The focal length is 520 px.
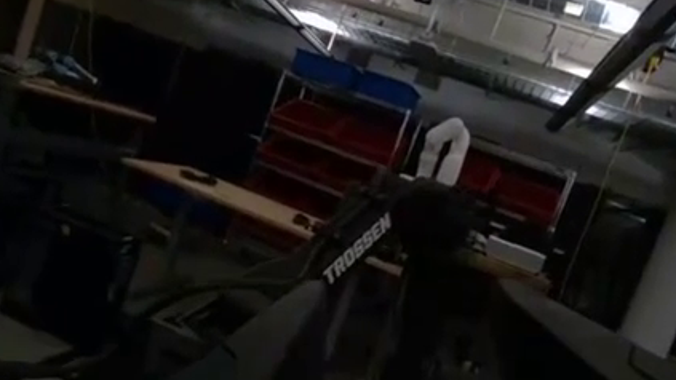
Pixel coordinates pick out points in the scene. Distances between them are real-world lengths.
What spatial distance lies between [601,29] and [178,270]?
331.5 cm

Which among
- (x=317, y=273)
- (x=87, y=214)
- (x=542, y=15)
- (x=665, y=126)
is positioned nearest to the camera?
(x=317, y=273)

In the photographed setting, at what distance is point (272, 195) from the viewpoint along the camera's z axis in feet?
13.59

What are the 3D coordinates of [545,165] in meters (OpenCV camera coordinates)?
(1.700, -0.201, 4.158)

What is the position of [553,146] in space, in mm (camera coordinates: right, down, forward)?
(1865, -378, 4394)

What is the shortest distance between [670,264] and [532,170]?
1.49 metres

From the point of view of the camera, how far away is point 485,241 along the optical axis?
264.8 centimetres

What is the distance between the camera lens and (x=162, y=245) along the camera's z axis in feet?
12.42

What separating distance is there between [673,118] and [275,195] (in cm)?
323.7

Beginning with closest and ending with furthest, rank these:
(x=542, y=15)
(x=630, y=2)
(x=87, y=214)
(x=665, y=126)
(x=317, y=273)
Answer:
(x=317, y=273) → (x=87, y=214) → (x=630, y=2) → (x=542, y=15) → (x=665, y=126)

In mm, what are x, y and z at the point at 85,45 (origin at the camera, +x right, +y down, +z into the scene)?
(-2132, -1218, 4538)

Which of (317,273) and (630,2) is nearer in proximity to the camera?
(317,273)

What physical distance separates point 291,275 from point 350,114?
3.73 metres

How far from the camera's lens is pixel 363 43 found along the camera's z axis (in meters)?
4.46

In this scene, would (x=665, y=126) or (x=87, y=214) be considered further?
(x=665, y=126)

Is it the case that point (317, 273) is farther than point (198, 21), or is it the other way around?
point (198, 21)

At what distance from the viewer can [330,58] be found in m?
4.22

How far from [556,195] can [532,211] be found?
23.4 cm

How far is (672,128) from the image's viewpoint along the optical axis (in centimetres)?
404.8

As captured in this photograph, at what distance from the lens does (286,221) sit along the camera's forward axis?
2.97 metres

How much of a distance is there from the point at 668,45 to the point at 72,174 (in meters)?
4.11

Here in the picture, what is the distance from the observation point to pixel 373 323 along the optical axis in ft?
10.16

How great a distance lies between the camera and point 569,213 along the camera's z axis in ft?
14.03
